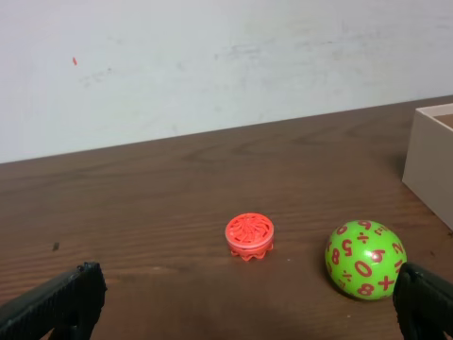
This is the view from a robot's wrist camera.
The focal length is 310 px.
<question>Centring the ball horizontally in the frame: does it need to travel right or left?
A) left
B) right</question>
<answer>A</answer>
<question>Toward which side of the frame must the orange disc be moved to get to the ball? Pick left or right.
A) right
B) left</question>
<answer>A</answer>
